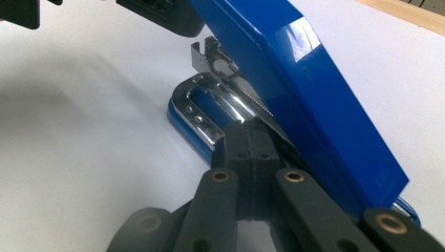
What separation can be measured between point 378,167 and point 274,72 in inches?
1.92

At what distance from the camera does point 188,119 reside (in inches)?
4.73

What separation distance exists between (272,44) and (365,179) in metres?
0.05

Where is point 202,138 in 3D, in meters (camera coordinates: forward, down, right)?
(0.116, 0.007, -0.010)

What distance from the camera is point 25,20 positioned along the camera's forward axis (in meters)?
0.10

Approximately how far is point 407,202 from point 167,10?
5.73 inches

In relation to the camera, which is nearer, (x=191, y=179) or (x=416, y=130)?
(x=191, y=179)

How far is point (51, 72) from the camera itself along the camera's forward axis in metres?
0.16

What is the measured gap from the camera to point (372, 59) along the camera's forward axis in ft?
0.59

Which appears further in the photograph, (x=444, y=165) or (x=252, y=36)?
(x=444, y=165)

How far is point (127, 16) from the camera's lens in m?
0.21

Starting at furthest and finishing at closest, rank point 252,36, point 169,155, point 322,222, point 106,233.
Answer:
point 169,155 → point 106,233 → point 252,36 → point 322,222

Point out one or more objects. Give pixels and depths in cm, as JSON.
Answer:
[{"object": "raised cover", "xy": [315, 89], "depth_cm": 7.3}]

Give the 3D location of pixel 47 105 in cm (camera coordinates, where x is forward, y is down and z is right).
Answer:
(14.3, -1.3, -11.1)

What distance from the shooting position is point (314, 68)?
71 millimetres

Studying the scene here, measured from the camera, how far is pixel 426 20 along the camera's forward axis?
25.9cm

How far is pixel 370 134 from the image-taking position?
3.07 inches

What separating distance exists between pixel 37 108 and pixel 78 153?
0.161 ft
